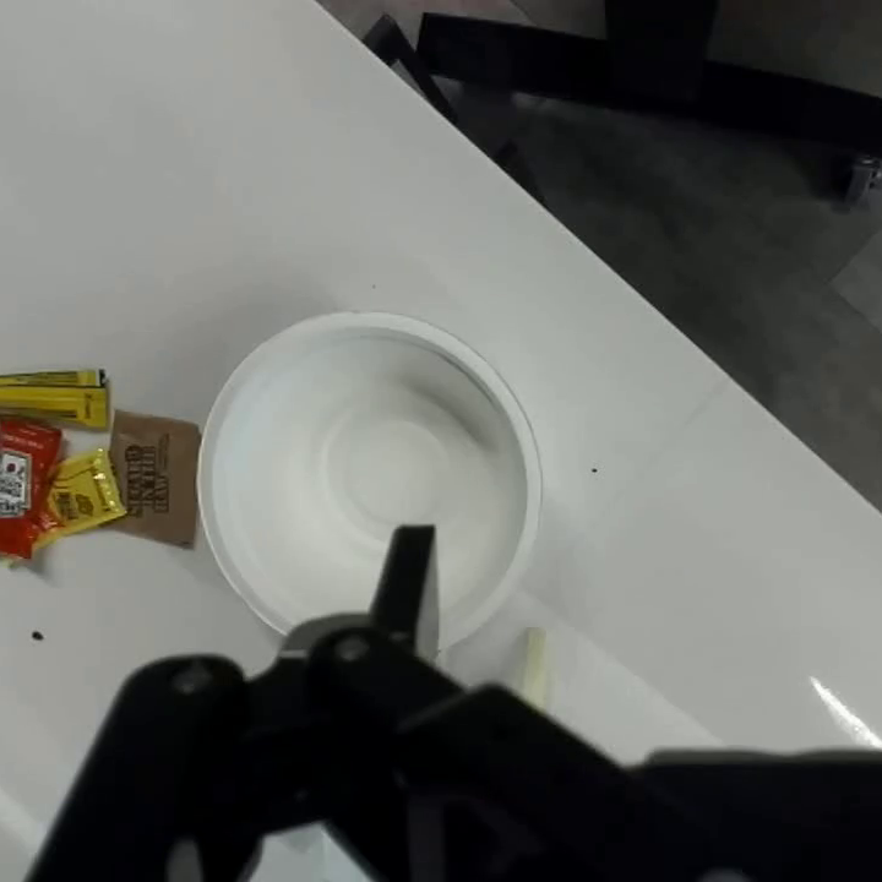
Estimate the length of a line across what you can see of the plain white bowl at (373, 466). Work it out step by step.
Physical size ≈ 15.3 cm
Opposite edges: (201, 463), (540, 490)
Size in the image = √((540 − 201)² + (490 − 463)²) = 340 px
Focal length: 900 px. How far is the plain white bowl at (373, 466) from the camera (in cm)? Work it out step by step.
Distance = focal length × physical size / size in the image = 900 × 15.3 / 340 = 40.5 cm
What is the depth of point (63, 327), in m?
0.464
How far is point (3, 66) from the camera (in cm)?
45.5
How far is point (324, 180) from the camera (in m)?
0.440
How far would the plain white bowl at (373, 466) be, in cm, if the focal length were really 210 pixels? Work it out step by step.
Distance = focal length × physical size / size in the image = 210 × 15.3 / 340 = 9.4 cm
